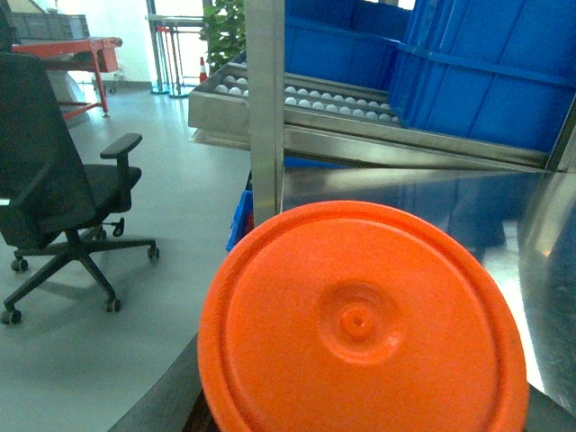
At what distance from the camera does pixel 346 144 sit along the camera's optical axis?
73.0 centimetres

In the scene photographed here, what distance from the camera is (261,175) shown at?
74.6 cm

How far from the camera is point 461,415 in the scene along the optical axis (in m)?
0.060

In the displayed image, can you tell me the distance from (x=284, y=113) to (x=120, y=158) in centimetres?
91.9

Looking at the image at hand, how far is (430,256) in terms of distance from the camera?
0.222ft

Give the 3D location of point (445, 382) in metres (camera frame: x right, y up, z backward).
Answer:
(0.026, -0.028, -0.062)

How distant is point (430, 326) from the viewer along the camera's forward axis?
0.065m

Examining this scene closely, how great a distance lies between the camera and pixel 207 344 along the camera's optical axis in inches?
2.51

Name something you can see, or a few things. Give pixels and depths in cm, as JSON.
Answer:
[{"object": "round orange capacitor", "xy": [360, 324], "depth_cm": 6.7}, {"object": "black office chair", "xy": [62, 180], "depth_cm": 123.0}]

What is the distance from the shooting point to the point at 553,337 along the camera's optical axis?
0.356 meters

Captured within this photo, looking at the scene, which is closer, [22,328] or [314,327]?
[314,327]

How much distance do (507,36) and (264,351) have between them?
85.8cm

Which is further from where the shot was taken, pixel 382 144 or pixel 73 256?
pixel 73 256

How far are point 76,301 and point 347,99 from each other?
134.2 centimetres

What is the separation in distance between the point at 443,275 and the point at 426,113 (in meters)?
0.809

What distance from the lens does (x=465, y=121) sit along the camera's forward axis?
79.3cm

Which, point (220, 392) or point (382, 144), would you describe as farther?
point (382, 144)

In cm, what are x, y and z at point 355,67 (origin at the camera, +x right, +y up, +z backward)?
(19.7, 50.9, -117.5)
